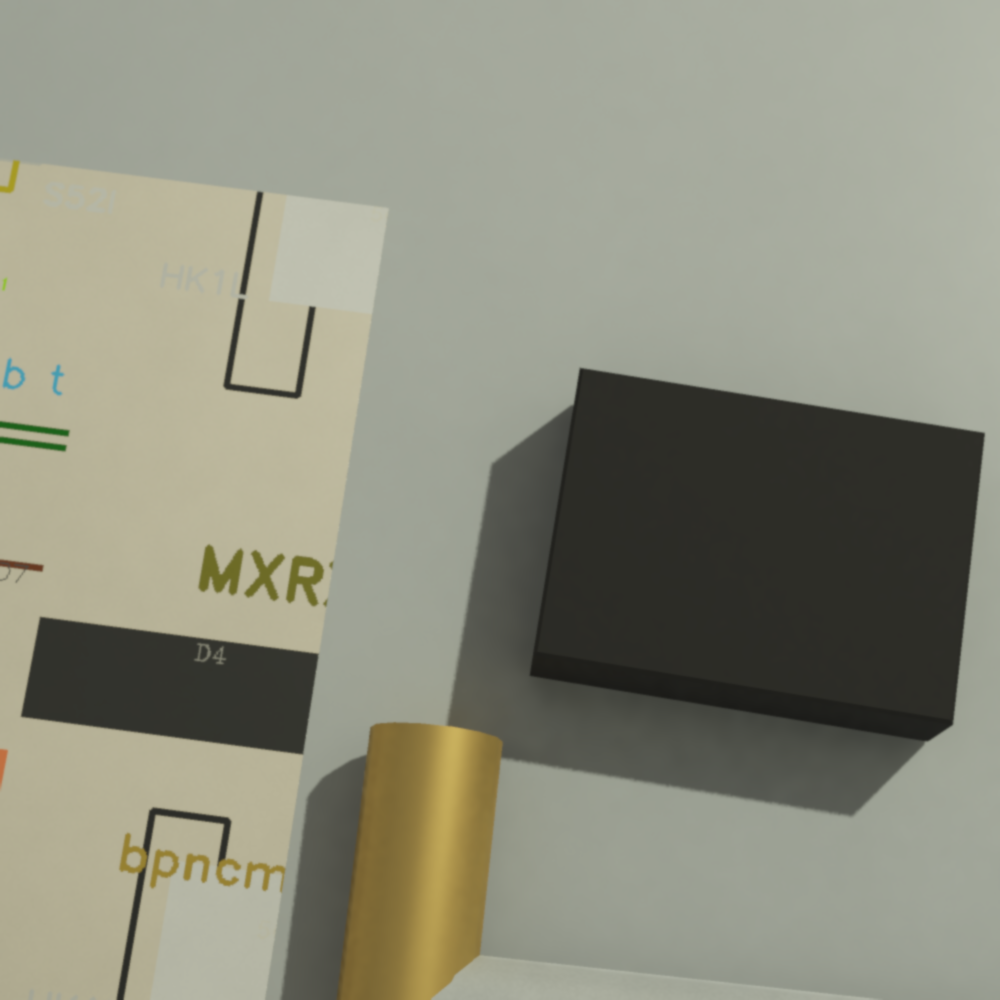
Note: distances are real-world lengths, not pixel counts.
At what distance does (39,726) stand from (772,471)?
16.1 centimetres

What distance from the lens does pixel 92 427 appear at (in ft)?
1.475

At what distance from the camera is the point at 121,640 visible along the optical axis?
43.8cm

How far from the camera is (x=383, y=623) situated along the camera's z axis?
440 mm

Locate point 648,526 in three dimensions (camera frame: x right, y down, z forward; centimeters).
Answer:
(3.0, 0.5, 42.0)

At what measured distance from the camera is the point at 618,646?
0.414m

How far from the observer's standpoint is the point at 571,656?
41.3 centimetres

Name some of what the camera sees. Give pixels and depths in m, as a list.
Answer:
- box (761,556): 0.419 m

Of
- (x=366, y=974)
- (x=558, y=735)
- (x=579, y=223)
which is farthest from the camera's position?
(x=579, y=223)

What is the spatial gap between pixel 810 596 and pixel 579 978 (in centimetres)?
8.8

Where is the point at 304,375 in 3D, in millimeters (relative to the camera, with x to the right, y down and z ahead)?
(-43, -27, 453)

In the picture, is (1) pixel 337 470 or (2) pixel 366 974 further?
(1) pixel 337 470

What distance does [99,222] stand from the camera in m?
0.462

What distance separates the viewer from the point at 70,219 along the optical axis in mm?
462

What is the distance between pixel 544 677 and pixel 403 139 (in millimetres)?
127

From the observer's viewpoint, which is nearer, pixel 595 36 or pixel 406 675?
pixel 406 675

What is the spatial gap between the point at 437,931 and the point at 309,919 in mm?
37

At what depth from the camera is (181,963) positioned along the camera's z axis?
16.58 inches
